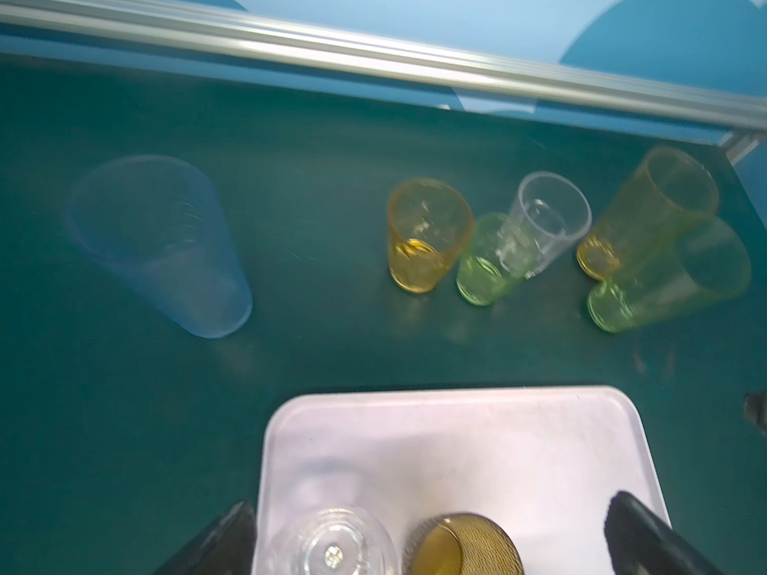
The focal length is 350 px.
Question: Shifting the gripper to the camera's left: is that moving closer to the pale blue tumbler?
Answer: yes

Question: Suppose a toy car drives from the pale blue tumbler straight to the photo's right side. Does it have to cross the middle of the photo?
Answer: yes

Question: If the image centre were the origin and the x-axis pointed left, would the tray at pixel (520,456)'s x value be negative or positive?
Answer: negative

